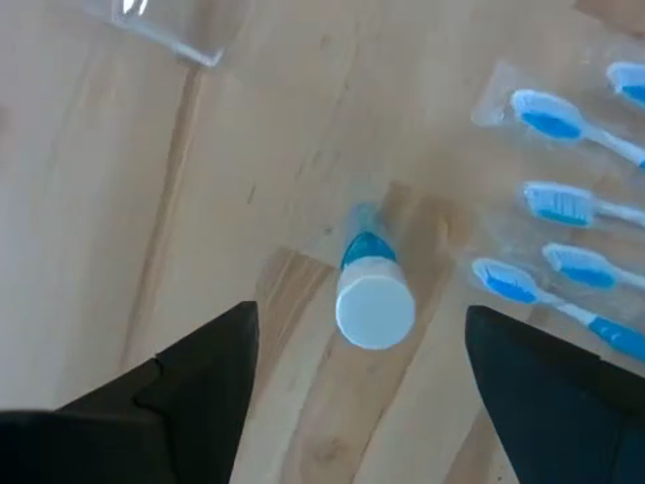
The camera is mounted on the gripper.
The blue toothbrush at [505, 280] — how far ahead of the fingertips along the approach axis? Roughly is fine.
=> 12 cm.
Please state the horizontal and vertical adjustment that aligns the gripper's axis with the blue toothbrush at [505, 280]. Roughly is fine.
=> Right 9 cm, then down 5 cm.
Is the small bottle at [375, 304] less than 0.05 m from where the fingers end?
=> Yep.
